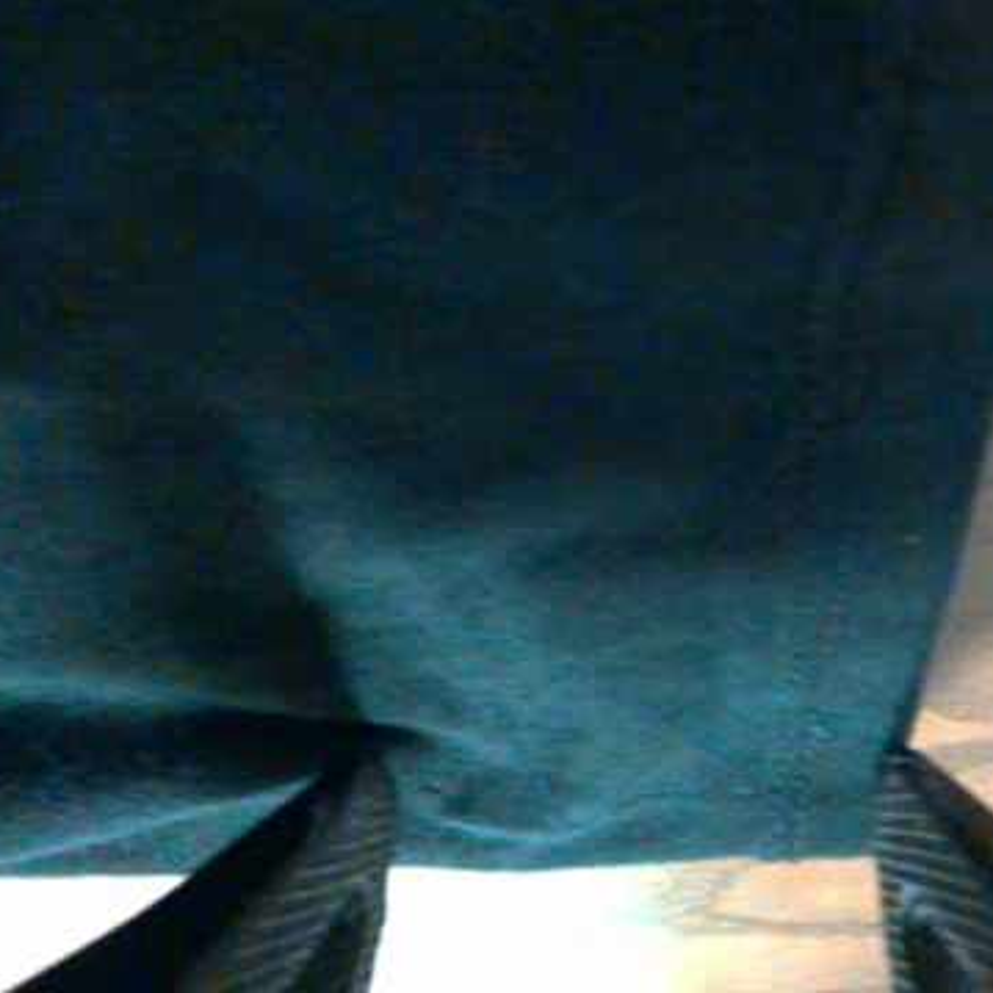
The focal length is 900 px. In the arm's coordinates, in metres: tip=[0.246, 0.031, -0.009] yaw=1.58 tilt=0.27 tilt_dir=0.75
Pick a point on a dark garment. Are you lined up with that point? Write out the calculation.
Dark garment: at (383, 352)
Going straight down, the gripper lands at: (620, 780)
Gap right in the picture ≈ -0.018 m
Gap up in the picture ≈ 0.052 m
Picture right, in the arm's axes = (cos(yaw), sin(yaw)) = (cos(1.58), sin(1.58)) = (-0.009, 1.000)
Picture up, in the arm's axes = (-sin(yaw), cos(yaw)) = (-1.000, -0.009)
Move = gap right × picture right + gap up × picture up = -0.018 × (-0.009, 1.000) + 0.052 × (-1.000, -0.009) = (-0.052, -0.018) m
Goal = tip + move = (0.246, 0.031) + (-0.052, -0.018) = (0.194, 0.013) m
Length of the move = √((-0.052)² + (-0.018)²) = 0.055 m
Lined up (within 0.02 m)? 0.055 ≥ 0.02, so no
